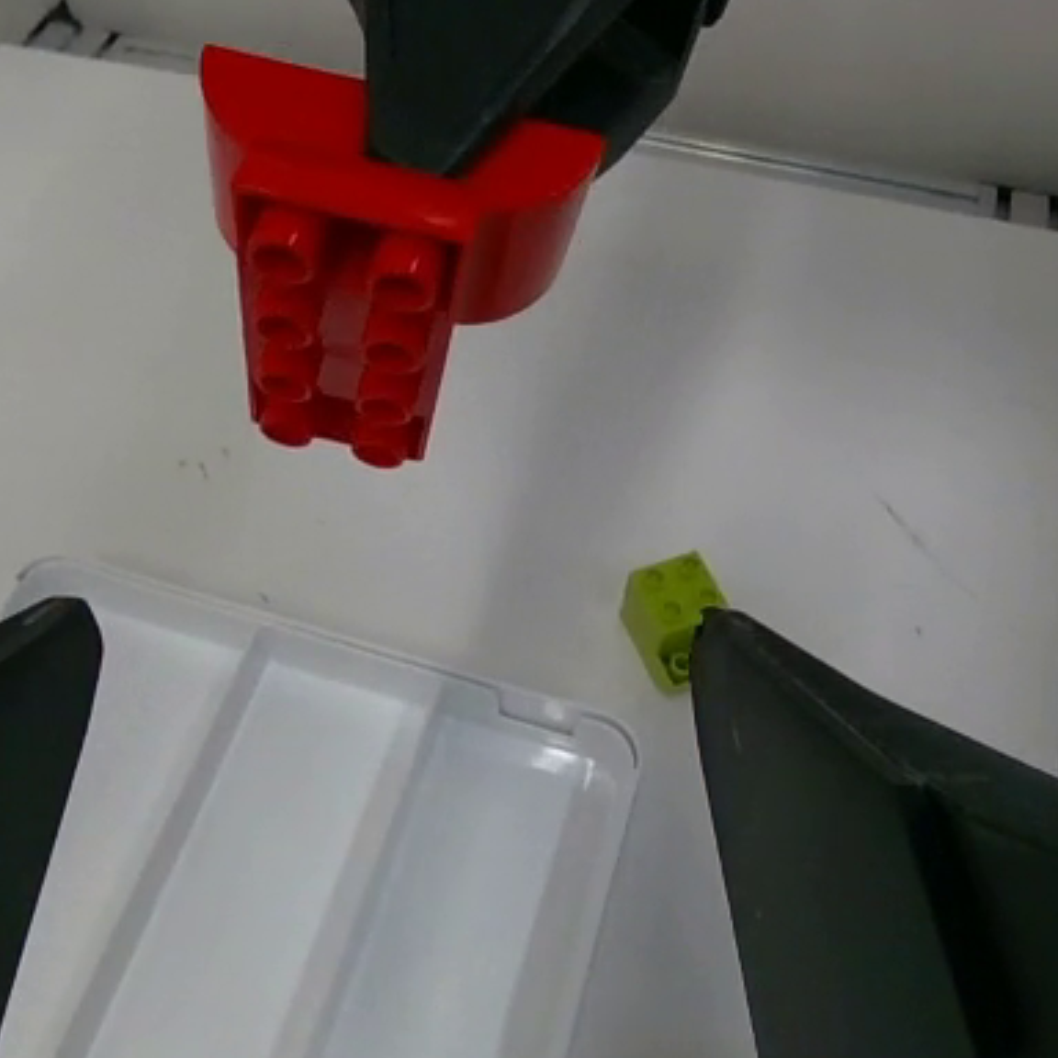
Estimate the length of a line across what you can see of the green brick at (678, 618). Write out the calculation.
Real size ≈ 4.3 cm
Edges: (633, 643), (723, 595)
Size in pixels = √((723 - 633)² + (643 - 595)²) = 102 px
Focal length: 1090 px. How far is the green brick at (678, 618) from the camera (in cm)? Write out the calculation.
Depth = focal length · real size / size in pixels = 1090 · 4.3 / 102 = 46.0 cm
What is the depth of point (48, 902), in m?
0.415
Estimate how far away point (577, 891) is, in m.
0.412
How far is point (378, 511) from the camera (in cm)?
51.6
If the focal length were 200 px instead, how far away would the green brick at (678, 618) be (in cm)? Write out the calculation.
Depth = focal length · real size / size in pixels = 200 · 4.3 / 102 = 8.4 cm
